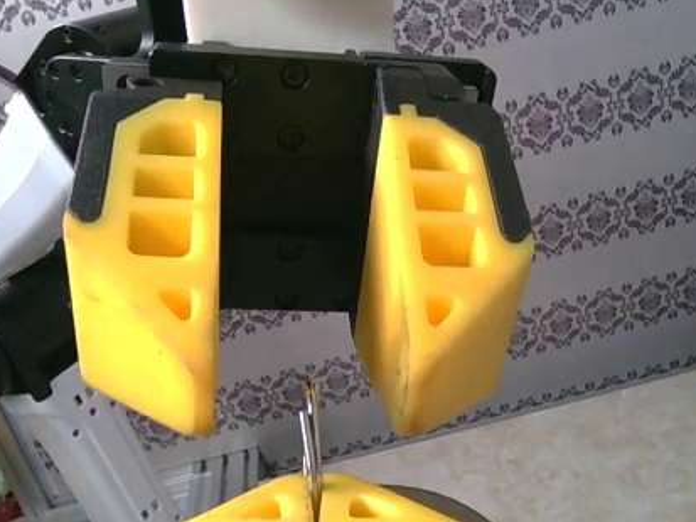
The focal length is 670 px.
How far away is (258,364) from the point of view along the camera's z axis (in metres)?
0.838

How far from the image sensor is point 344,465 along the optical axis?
0.819 metres

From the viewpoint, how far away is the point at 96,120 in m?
0.125

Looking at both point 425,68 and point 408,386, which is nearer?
point 408,386

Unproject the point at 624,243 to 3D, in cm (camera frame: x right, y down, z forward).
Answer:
(34.5, -2.2, 84.4)

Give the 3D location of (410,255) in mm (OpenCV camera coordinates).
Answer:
(11, -1, 115)

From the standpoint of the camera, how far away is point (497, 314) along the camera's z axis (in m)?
0.117

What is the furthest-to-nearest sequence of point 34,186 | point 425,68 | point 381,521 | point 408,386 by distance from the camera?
point 34,186
point 425,68
point 408,386
point 381,521

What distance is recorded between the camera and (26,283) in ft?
1.422

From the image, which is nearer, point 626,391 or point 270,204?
point 270,204

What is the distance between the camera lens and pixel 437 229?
0.397 ft

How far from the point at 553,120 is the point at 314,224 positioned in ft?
2.178

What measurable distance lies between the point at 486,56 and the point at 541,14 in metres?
0.072

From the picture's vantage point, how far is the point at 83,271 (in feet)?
0.351

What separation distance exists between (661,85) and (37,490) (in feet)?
2.992

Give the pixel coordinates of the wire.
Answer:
[310,448]

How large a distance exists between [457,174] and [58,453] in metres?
0.434

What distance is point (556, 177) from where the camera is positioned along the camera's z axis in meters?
0.798
